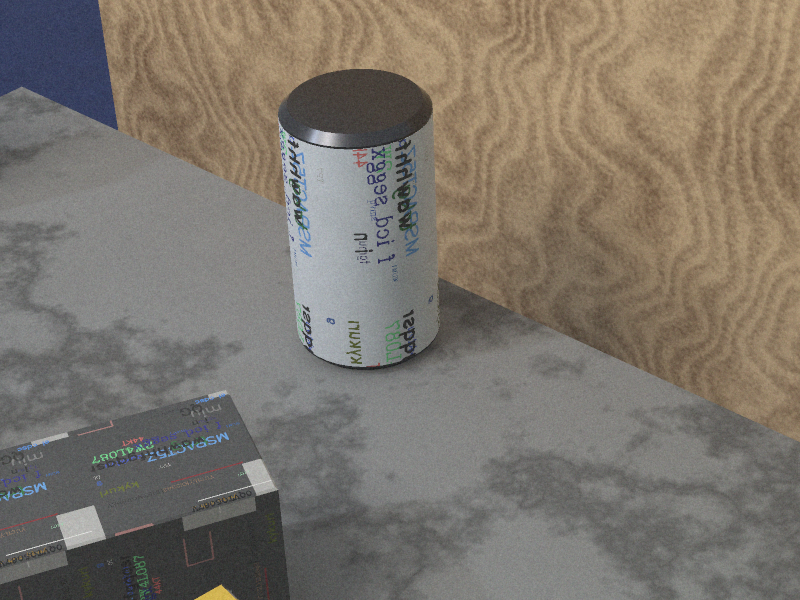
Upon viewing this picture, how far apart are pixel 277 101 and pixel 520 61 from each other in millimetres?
194

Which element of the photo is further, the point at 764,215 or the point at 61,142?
the point at 61,142

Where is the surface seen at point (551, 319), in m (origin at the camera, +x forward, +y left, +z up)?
(0.895, -0.080, -0.010)

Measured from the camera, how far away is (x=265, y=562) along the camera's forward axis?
60.6cm

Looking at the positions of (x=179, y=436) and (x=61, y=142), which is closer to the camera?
(x=179, y=436)

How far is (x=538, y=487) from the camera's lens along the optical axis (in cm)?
69.5

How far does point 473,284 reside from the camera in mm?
925

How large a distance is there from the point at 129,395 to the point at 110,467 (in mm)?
156

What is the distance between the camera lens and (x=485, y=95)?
85.1 cm

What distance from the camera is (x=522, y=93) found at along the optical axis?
32.77 inches

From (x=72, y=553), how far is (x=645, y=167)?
0.355 meters

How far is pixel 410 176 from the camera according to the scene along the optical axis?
0.712 meters

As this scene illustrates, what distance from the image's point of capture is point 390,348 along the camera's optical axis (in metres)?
0.754

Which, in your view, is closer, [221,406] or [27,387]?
[221,406]

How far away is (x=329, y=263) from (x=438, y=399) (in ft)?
0.255

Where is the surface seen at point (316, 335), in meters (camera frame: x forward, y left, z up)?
(0.759, 0.037, -0.016)

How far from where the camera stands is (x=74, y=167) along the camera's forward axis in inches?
36.41
